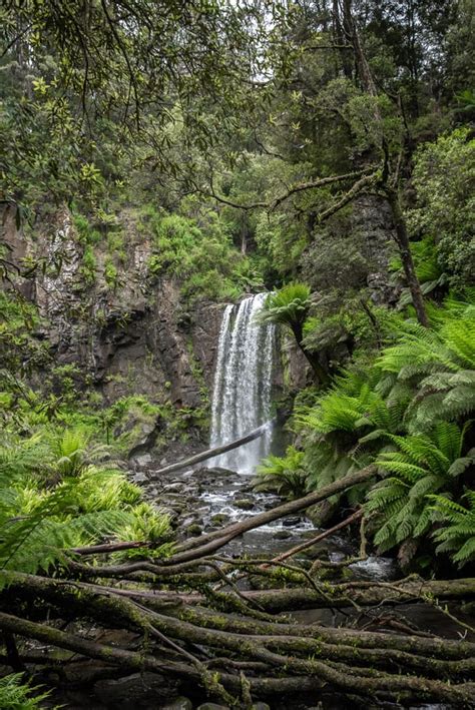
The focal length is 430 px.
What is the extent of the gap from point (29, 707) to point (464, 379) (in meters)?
3.66

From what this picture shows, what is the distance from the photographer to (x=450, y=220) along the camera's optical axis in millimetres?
6941

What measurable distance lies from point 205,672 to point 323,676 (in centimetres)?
54

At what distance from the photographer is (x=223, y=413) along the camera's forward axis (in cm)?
1759

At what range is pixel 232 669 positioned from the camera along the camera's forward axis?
2127mm

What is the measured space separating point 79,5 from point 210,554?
3.37 meters

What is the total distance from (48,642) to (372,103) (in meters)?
8.08

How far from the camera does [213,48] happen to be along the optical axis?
128 inches

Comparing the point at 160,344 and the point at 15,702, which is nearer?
the point at 15,702

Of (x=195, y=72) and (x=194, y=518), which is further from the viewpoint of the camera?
(x=194, y=518)

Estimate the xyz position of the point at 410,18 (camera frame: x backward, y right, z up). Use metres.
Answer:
(-12.25, 4.92, 9.58)

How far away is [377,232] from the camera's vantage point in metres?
9.36

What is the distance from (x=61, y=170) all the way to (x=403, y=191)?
8.62m

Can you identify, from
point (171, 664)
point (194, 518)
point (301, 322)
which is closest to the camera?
point (171, 664)

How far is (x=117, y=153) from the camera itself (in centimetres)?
382

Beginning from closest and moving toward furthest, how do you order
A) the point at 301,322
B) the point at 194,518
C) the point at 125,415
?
the point at 194,518 → the point at 301,322 → the point at 125,415

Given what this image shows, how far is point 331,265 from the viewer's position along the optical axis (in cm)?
798

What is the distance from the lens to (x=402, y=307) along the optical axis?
8133 mm

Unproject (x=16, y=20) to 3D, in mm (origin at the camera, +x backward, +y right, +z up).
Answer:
(-3479, -1786, 2705)

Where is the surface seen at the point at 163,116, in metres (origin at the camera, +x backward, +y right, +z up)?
(-3.47, -0.59, 1.92)

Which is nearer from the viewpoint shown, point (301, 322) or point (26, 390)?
point (26, 390)

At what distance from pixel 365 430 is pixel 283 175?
697 centimetres

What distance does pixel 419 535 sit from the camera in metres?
4.16
